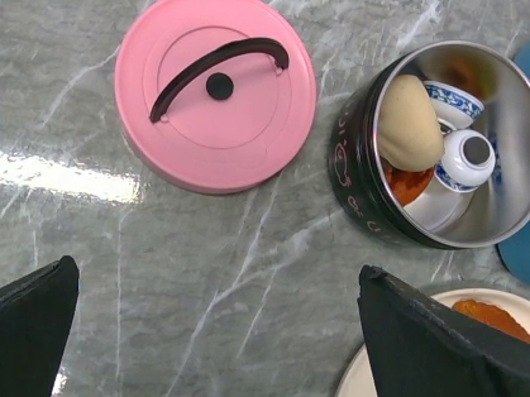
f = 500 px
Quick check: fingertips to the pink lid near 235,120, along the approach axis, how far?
150 mm

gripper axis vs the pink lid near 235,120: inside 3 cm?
no

